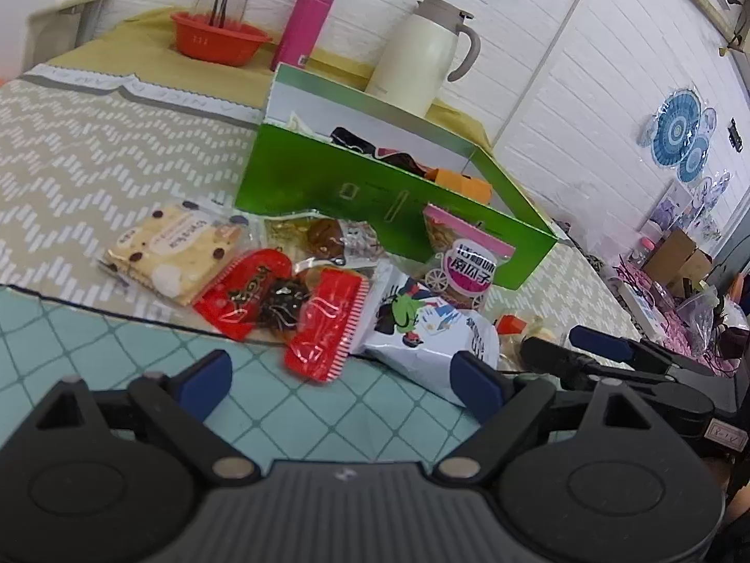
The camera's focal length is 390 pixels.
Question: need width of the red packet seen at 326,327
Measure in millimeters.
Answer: Around 29 millimeters, I'd say.

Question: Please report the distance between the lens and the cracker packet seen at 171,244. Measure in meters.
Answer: Maybe 0.196 meters.

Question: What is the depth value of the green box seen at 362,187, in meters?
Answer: Somewhere near 0.268 meters.

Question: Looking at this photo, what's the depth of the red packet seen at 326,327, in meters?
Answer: 0.198 meters.

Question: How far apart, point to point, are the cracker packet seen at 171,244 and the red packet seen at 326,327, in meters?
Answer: It comes to 0.096 meters.

